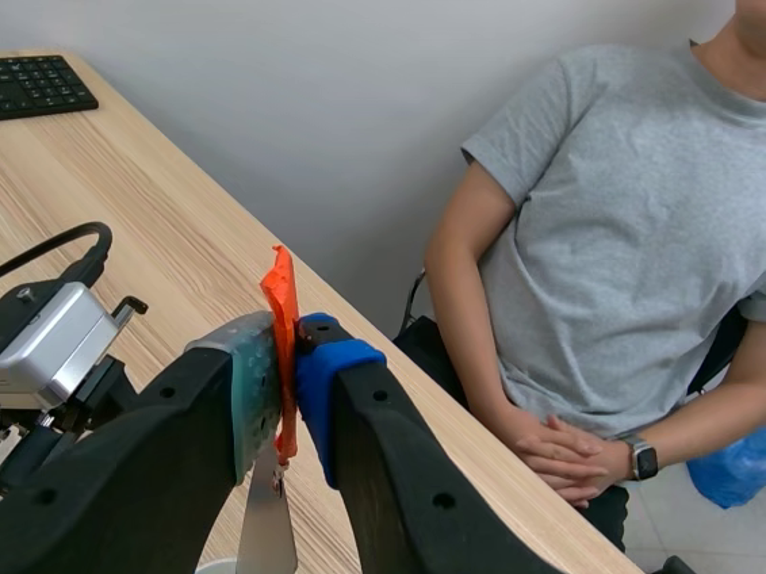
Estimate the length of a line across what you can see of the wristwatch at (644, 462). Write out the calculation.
Physical size ≈ 5.8 cm
Endpoints: (638, 436), (648, 478)
Apparent size = √((648 − 638)² + (478 − 436)²) = 43 px
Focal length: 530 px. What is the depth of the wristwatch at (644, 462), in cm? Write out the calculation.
Depth = focal length × physical size / apparent size = 530 × 5.8 / 43 = 71.5 cm
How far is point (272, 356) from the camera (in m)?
0.120
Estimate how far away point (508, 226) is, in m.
0.811
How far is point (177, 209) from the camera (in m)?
0.625
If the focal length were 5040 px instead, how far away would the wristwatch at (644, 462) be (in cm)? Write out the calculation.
Depth = focal length × physical size / apparent size = 5040 × 5.8 / 43 = 679.8 cm
